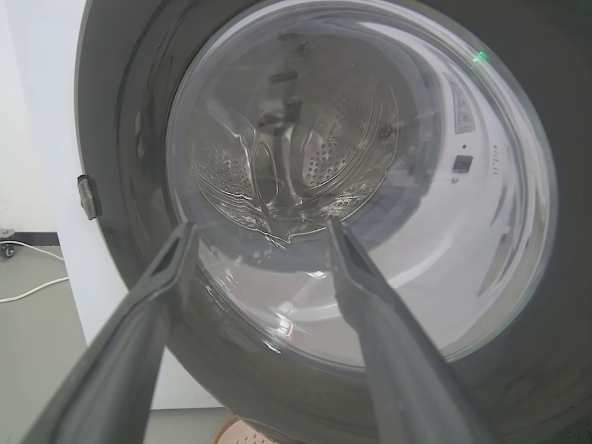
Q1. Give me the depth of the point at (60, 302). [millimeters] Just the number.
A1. 790

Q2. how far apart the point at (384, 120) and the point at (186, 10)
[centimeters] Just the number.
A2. 25.7

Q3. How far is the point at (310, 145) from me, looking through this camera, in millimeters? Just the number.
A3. 425

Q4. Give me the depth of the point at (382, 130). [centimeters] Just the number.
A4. 42.1

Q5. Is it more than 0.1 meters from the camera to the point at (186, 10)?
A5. Yes

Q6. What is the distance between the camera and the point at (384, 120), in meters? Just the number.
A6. 0.412

